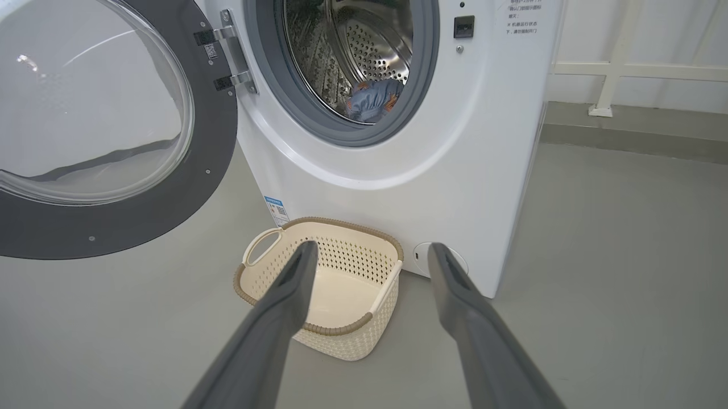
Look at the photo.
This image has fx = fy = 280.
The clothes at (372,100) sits 51.3 cm from the camera.
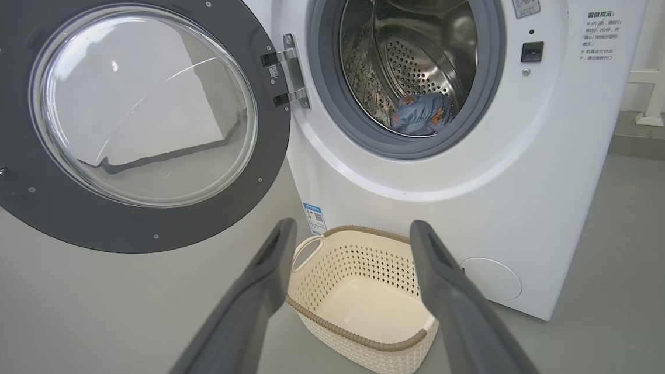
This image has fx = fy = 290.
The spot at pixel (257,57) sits 46.7 cm from the camera.
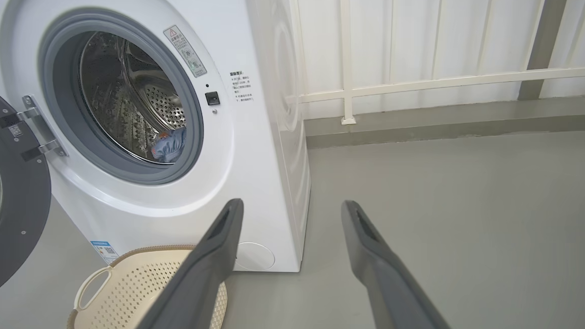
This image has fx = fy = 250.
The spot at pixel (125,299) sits 53.8 cm from the camera.
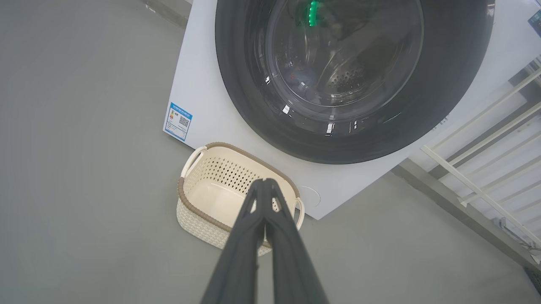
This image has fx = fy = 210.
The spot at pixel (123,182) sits 46.0 cm from the camera.
